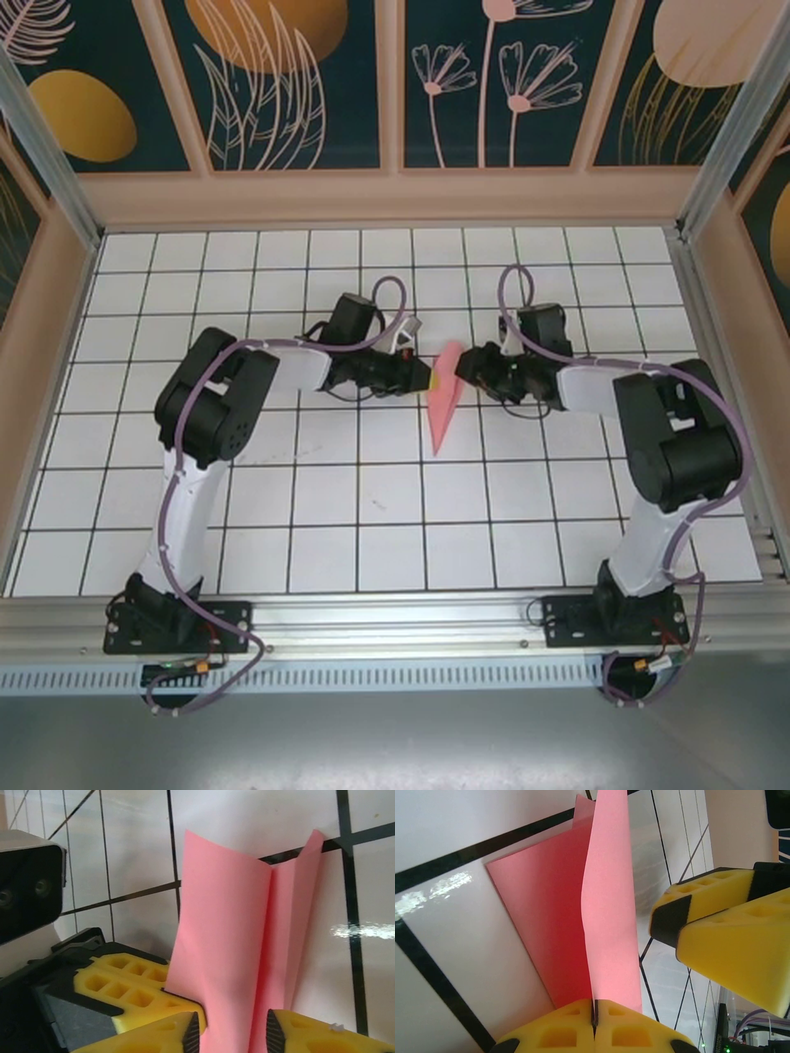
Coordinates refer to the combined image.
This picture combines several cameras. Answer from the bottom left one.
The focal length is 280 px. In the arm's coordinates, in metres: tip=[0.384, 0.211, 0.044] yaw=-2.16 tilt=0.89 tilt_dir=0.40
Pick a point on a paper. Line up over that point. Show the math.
Paper: at (228, 933)
Going straight down, the gripper lands at: (282, 1005)
Error right in the picture ≈ -0.012 m
Error up in the picture ≈ 0.029 m
Picture right, in the arm's axes = (cos(yaw), sin(yaw)) = (cos(-2.16), sin(-2.16)) = (-0.556, -0.831)
Picture up, in the arm's axes = (-sin(yaw), cos(yaw)) = (0.831, -0.556)
Move = error right × picture right + error up × picture up = -0.012 × (-0.556, -0.831) + 0.029 × (0.831, -0.556) = (0.031, -0.006) m
Target = tip + move = (0.384, 0.211) + (0.031, -0.006) = (0.415, 0.205) m
Length of the move = √(0.031² + (-0.006)²) = 0.032 m
Lined up already (within 0.02 m)? 0.032 ≥ 0.02, so no
